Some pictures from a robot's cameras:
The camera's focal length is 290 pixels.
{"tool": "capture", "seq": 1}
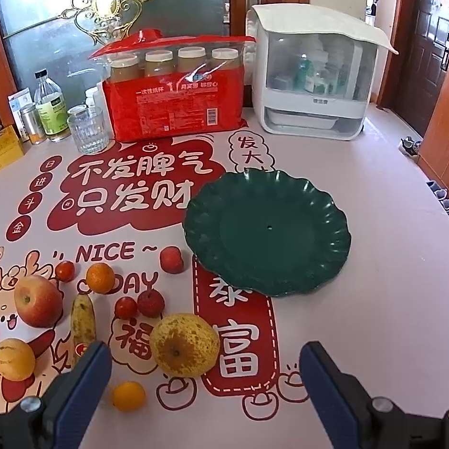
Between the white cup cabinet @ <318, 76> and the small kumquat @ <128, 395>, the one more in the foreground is the small kumquat.
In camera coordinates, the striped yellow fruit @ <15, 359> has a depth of 27 centimeters.
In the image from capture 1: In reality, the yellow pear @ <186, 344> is 7 centimeters wide.
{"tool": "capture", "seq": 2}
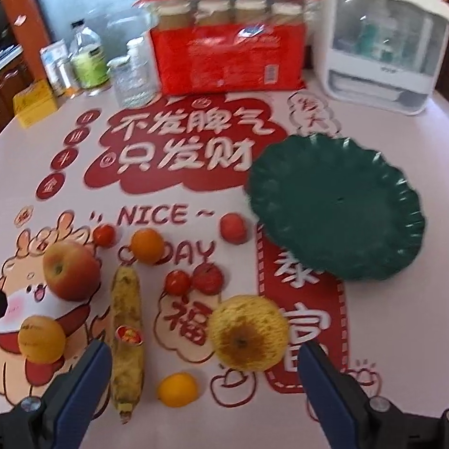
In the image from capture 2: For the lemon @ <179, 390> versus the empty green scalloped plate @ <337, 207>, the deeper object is the empty green scalloped plate.
